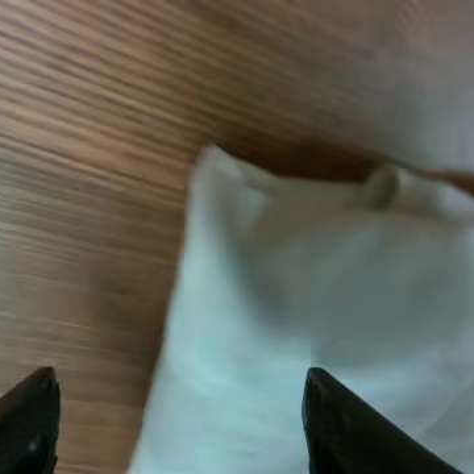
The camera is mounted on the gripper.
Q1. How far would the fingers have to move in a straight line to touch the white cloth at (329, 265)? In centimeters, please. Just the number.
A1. 7.0

